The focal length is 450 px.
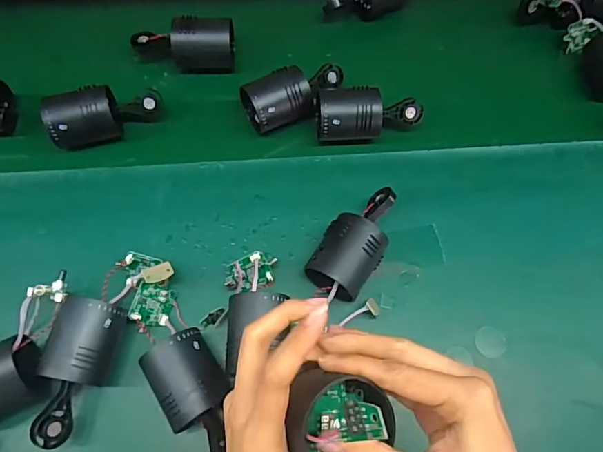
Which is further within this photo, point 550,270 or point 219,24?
point 219,24

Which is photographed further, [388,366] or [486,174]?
[486,174]

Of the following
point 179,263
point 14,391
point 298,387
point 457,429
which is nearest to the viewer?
point 457,429

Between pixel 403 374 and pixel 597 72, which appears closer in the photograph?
pixel 403 374

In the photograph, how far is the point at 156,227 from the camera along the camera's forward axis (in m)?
0.468

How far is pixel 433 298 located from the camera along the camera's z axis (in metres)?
0.435

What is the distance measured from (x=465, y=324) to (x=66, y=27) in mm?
993

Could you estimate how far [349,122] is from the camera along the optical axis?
0.469m

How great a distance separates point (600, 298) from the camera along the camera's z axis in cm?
44.3

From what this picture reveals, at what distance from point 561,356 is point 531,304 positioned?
53mm

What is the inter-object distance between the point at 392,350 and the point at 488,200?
0.289 m

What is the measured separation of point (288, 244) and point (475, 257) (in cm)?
19.0

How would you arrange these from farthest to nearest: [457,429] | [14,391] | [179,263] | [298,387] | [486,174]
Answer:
[486,174] → [179,263] → [14,391] → [298,387] → [457,429]

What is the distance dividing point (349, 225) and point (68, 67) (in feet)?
2.922

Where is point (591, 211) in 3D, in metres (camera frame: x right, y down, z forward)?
(0.308, -0.016, 0.473)

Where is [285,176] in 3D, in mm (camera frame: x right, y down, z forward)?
(-17, -53, 476)

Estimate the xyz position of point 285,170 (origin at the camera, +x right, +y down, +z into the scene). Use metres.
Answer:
(-0.017, -0.060, 0.479)

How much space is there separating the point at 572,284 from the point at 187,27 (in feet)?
1.606

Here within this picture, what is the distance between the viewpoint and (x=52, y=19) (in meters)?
0.937

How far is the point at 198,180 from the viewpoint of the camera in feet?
1.556

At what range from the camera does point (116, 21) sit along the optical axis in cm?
100.4

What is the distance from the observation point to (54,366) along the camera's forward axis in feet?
1.148

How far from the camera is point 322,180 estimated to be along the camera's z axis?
477 mm
